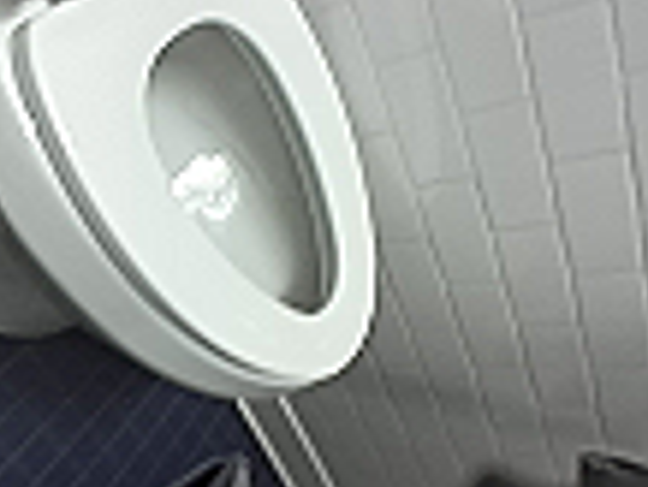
| point 633,359 camera depth | 65.5cm. |
| camera depth of point 633,14 | 49.1cm. |
| point 573,157 z-depth | 57.0cm. |
| point 133,472 z distance from camera | 82.4cm. |
| distance camera to point 561,115 | 55.6cm. |
| point 585,365 camera depth | 68.7cm. |
